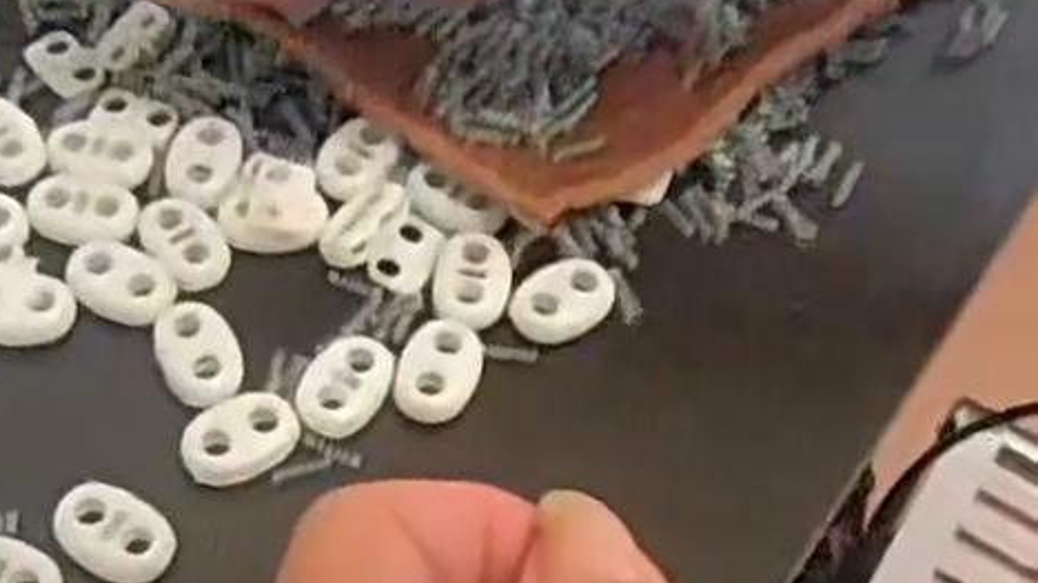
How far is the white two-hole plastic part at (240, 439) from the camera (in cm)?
27.1
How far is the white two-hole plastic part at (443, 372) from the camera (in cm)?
28.0
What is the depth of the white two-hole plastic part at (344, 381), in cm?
27.8
